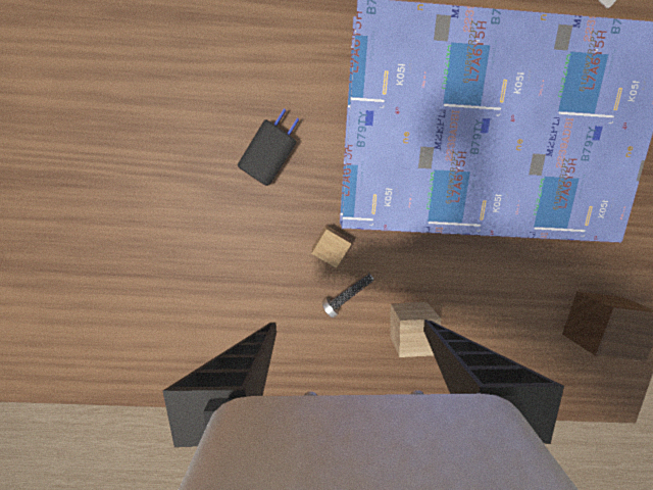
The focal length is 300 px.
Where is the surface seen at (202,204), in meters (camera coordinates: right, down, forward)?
(-0.112, -0.036, 0.273)

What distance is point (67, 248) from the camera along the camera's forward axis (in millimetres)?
279

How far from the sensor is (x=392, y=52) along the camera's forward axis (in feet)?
0.74

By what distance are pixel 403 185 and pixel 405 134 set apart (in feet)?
0.13

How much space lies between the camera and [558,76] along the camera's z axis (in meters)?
0.23

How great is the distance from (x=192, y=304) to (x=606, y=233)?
1.244 feet

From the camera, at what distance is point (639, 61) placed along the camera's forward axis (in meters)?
0.23

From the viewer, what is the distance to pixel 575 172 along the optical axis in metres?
0.25

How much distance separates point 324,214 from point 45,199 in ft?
0.81

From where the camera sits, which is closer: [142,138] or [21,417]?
[142,138]

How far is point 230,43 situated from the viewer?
0.24 metres

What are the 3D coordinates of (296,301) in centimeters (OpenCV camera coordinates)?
(-2.9, 5.5, 29.7)

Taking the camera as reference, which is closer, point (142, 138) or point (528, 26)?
point (528, 26)

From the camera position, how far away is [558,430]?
3.987ft

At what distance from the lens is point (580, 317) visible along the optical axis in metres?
0.29

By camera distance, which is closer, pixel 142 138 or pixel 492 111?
pixel 492 111

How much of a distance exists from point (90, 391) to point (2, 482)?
1.57m

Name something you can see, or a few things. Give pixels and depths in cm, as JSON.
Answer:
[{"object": "plug", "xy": [267, 151], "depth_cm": 24.6}, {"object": "bolt", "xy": [345, 296], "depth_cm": 28.3}, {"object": "book", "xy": [495, 121], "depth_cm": 23.8}, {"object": "cube", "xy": [331, 246], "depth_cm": 26.0}, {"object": "block", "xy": [411, 328], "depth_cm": 26.7}]
